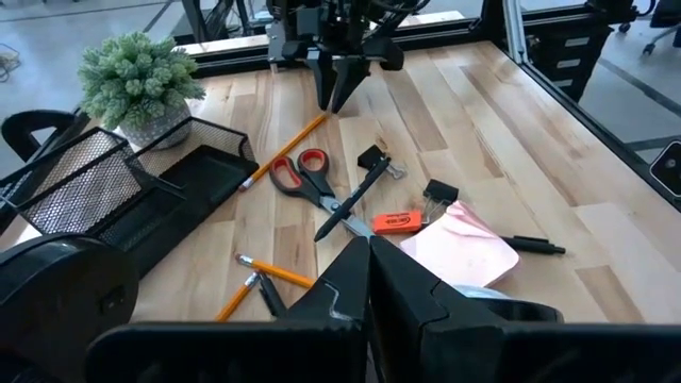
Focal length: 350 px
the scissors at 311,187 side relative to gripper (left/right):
left
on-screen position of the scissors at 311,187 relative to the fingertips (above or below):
above
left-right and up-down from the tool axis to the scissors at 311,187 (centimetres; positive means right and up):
[-5, -7]
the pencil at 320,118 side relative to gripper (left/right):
left
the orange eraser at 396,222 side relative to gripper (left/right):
right
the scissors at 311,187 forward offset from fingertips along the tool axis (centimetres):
28
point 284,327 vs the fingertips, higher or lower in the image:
lower
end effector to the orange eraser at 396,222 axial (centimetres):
22
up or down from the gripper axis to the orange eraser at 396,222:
down
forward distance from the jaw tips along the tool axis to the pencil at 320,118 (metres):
0.41
